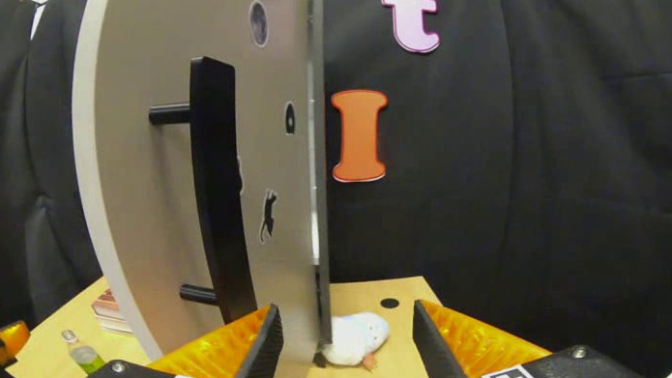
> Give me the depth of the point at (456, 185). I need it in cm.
101.3 centimetres
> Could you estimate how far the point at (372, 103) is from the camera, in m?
0.940 metres
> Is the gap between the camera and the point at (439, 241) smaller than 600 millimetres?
no
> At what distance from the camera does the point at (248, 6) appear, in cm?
22.5 centimetres
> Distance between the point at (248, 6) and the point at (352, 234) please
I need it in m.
0.896 metres
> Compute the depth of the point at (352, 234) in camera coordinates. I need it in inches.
40.8 inches
